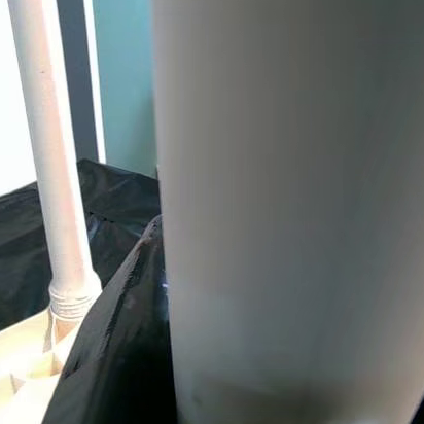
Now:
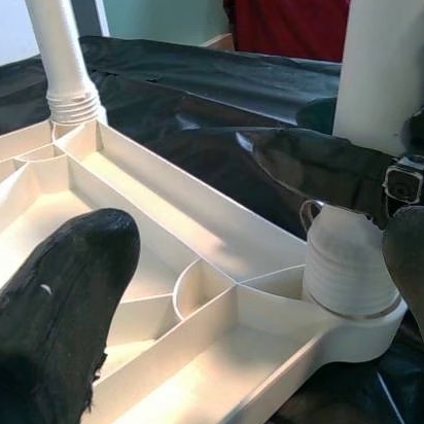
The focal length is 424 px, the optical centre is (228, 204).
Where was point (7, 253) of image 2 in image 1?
out of view
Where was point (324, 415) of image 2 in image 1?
out of view
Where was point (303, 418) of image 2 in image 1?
out of view
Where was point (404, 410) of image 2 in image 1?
out of view
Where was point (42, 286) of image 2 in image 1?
on the gripper
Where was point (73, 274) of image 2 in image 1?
on the gripper
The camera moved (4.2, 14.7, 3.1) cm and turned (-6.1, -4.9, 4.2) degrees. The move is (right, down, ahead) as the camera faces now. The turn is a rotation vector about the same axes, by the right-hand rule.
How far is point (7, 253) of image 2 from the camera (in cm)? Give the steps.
In image 1: out of view, so can't triangulate
Depth ≈ 26.6 cm
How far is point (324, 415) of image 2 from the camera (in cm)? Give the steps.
In image 1: out of view, so can't triangulate
Depth ≈ 18.2 cm
